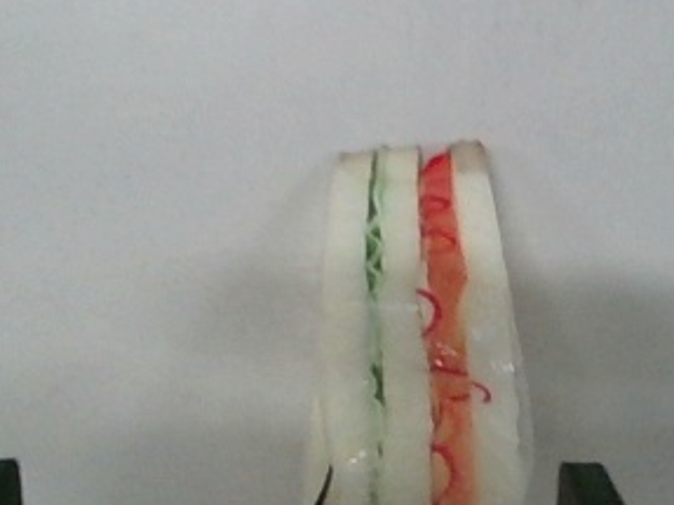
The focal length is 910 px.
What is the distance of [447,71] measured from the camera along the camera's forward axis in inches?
11.08

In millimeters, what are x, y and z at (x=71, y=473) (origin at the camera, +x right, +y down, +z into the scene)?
(-88, 73, 310)

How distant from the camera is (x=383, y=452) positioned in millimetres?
218

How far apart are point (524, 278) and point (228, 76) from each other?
11.4 centimetres

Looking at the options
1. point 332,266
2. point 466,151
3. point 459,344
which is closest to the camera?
point 459,344

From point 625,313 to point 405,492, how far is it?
0.379ft

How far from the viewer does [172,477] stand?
0.31m

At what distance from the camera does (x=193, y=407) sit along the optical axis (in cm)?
30.4

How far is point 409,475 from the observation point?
214mm

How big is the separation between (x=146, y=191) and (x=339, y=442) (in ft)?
0.38

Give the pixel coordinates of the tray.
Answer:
[81,193]

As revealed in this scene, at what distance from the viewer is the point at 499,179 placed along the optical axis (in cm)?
28.6

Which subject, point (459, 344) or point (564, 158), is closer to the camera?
point (459, 344)

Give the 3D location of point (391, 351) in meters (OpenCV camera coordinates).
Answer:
(0.014, 0.024, 0.231)

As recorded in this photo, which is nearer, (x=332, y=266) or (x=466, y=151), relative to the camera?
(x=332, y=266)

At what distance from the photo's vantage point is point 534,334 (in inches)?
11.56

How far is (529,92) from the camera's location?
0.922 feet

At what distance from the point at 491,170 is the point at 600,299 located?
0.178 ft
